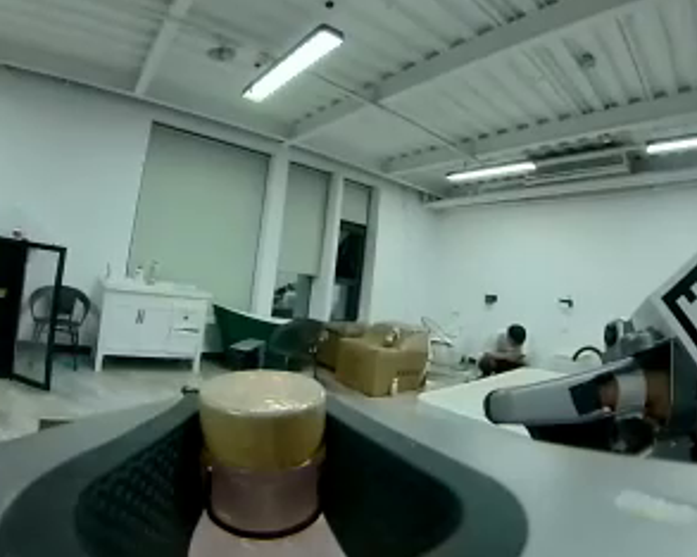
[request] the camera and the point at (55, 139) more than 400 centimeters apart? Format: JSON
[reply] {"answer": false}
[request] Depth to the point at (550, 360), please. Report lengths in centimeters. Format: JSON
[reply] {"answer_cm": 478.7}
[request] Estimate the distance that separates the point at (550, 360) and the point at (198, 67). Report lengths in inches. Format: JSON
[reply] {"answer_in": 214.5}
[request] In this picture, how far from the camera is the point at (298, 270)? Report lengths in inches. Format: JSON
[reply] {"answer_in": 180.2}
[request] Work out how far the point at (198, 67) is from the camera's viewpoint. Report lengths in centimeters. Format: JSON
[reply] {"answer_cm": 267.8}
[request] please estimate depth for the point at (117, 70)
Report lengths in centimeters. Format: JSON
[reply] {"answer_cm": 256.2}
